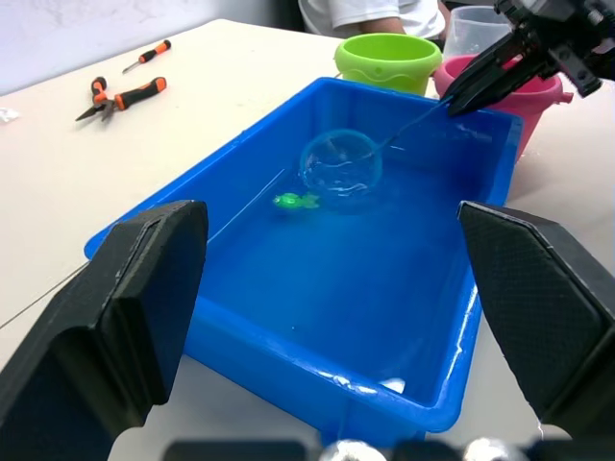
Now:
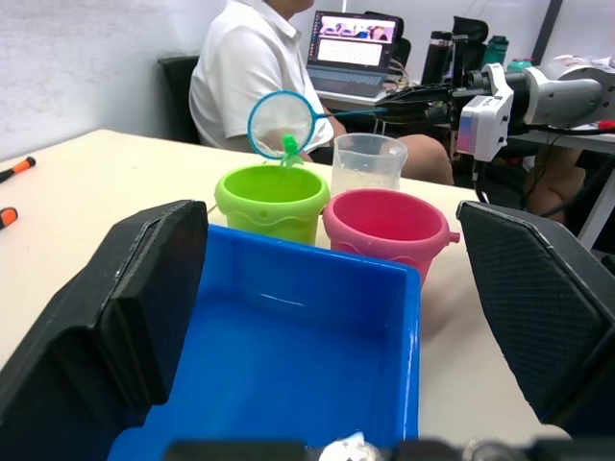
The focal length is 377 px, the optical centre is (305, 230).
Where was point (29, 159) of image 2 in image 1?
[166, 42]
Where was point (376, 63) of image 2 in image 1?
out of view
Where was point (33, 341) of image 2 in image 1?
on the gripper
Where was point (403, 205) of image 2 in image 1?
hidden
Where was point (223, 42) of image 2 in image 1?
out of view
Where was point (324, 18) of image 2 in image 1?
out of view
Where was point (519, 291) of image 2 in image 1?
on the gripper
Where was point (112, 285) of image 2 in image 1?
on the gripper
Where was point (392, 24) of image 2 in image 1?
out of view
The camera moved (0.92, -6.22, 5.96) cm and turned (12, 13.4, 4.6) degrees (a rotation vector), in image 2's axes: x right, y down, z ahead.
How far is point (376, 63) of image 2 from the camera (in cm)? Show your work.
Same point in image 1: out of view, so can't triangulate
Depth by eye ≈ 140.8 cm
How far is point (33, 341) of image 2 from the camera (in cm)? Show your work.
Same point in image 1: it moves with the camera, so can't triangulate
Depth by eye ≈ 5.3 cm
